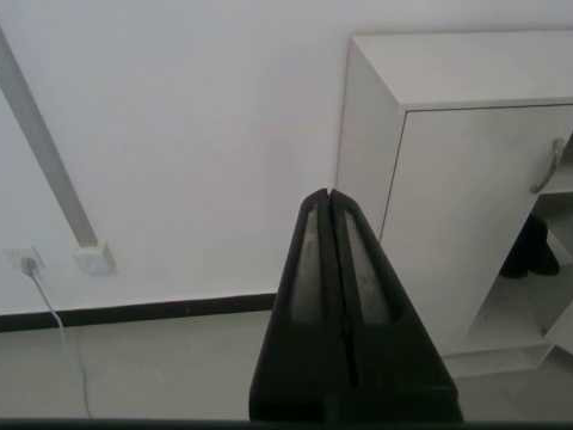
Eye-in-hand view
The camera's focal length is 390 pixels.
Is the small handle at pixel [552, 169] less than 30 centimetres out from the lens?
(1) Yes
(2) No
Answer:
2
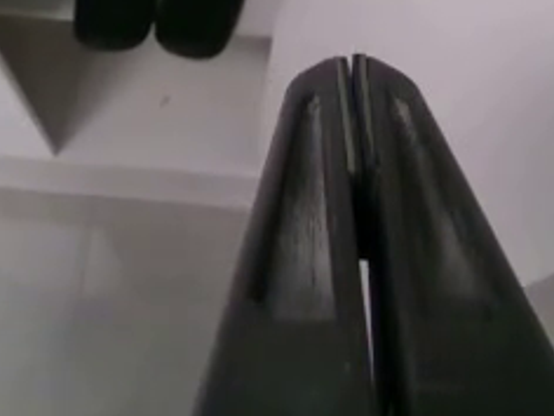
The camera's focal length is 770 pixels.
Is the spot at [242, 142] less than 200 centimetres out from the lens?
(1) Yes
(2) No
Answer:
1
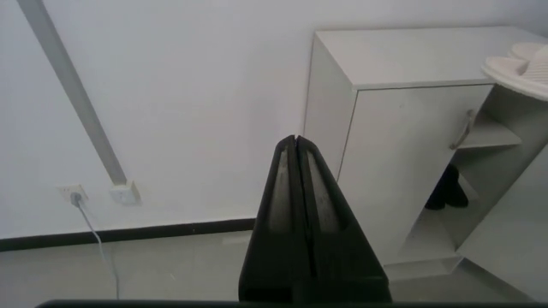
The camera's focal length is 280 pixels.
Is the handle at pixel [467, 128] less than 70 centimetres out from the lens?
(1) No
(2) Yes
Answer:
2
